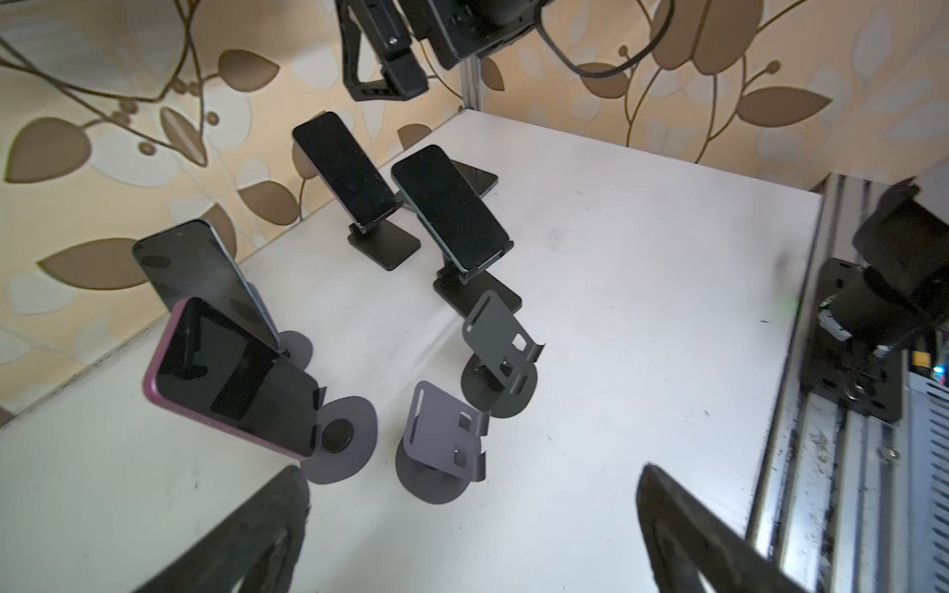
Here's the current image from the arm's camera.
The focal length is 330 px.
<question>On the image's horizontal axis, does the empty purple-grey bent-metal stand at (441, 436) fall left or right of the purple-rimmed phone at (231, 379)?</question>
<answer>right</answer>
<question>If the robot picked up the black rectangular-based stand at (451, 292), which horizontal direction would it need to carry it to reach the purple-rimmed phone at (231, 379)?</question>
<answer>left</answer>
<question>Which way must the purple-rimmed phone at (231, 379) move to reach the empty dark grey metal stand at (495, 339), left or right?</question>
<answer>right</answer>
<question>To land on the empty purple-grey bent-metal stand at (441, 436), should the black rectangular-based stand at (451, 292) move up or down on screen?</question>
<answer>down</answer>
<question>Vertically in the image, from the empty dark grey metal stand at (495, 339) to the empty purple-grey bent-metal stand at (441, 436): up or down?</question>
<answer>down</answer>
